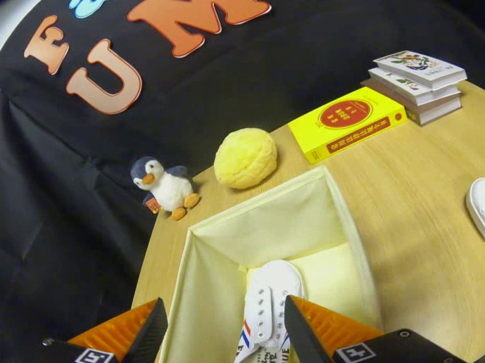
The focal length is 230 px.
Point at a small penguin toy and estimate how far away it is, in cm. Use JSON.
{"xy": [169, 187], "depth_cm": 66.1}
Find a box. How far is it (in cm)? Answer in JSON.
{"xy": [291, 224], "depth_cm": 27.6}
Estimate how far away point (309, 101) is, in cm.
64.6
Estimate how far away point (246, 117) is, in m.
0.73
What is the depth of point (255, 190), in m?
0.55
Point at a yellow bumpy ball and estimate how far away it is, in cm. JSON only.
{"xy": [247, 150], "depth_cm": 49.8}
